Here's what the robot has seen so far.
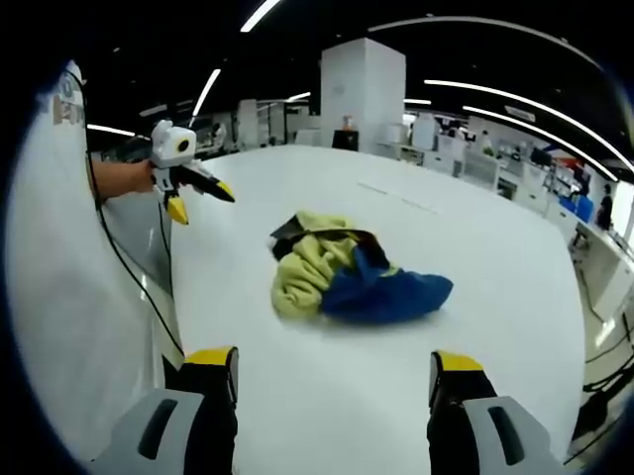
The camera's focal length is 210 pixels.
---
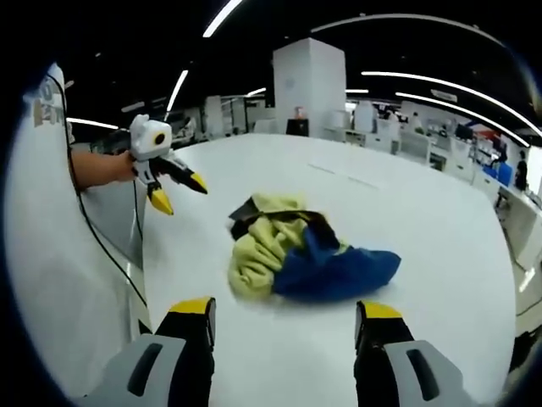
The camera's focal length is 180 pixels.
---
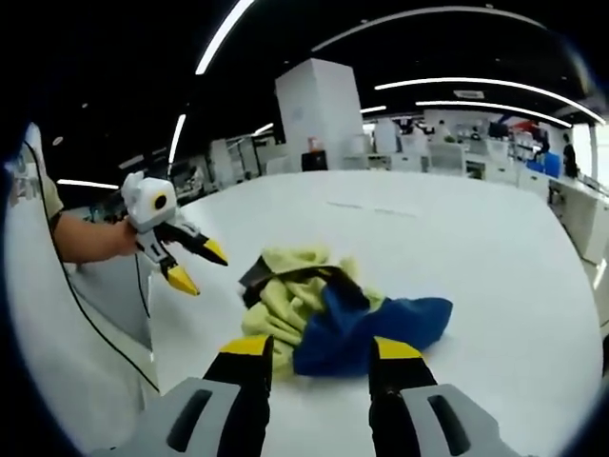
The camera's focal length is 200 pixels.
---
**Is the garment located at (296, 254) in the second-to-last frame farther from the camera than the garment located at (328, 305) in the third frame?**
Yep

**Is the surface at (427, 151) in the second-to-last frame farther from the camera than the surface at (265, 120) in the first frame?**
Nope

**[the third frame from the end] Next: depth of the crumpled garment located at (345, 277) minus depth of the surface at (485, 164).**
-132.4 cm

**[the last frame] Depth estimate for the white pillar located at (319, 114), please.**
256.4 cm

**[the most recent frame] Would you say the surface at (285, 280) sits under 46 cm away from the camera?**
Yep

